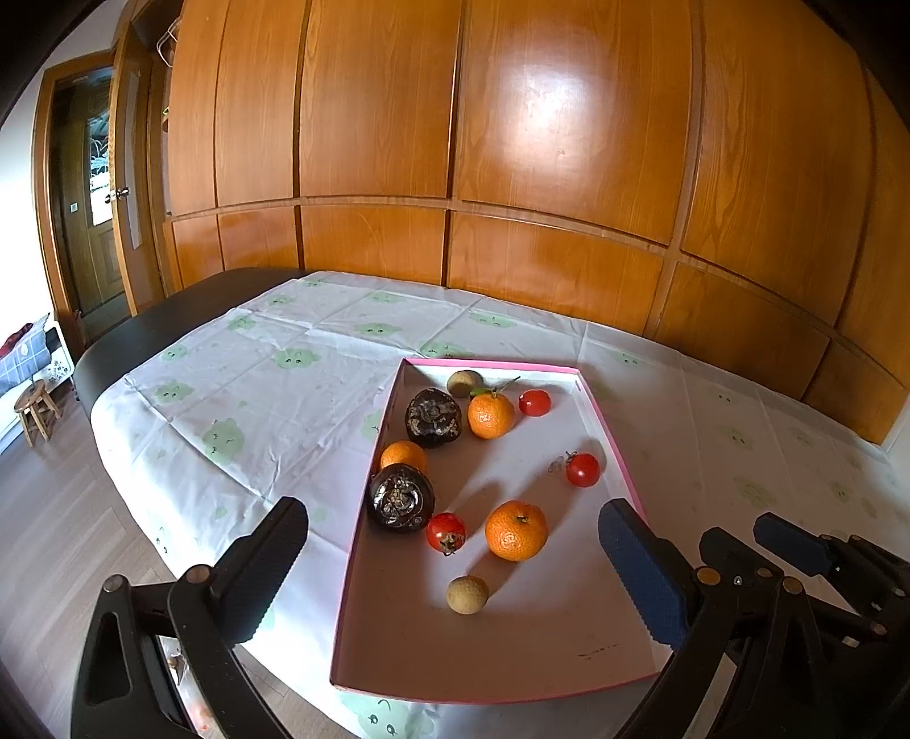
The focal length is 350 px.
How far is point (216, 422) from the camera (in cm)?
30.3
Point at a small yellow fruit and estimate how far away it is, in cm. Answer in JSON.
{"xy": [466, 593], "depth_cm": 17.2}
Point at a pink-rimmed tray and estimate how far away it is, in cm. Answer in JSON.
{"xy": [557, 630], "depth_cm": 17.2}
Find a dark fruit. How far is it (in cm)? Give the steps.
Location: (434, 414)
Endpoints: (405, 427), (459, 407)
Size in pixels = √((459 - 405)² + (427 - 407)²) = 58 px
Actual size ≈ 4.7 cm
Distance = focal length · actual size / size in pixels = 350 · 4.7 / 58 = 28.4 cm
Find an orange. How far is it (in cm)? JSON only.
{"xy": [516, 530], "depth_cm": 19.7}
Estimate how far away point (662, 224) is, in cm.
43.1
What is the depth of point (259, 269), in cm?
74.0
